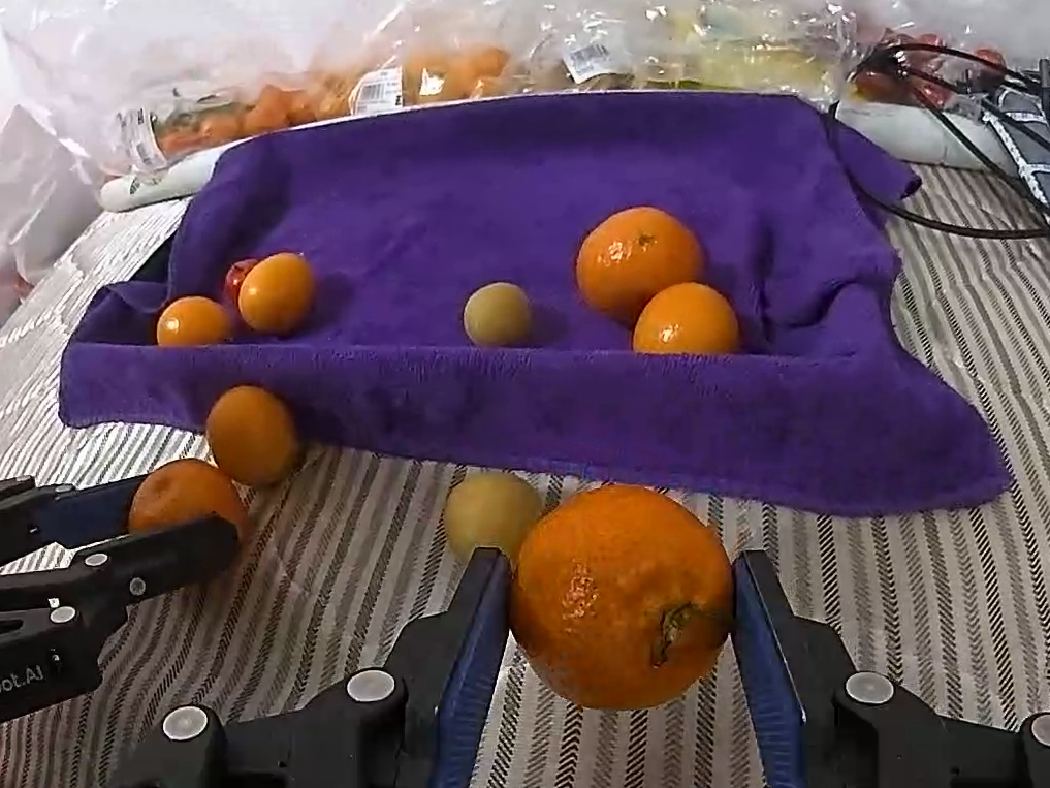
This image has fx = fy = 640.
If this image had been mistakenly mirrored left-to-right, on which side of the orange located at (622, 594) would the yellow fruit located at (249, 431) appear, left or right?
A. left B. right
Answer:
B
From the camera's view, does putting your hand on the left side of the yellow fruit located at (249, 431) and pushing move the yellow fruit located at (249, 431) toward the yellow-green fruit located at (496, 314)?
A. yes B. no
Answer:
A
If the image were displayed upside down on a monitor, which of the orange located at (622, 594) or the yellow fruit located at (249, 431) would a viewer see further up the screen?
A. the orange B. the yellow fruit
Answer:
A
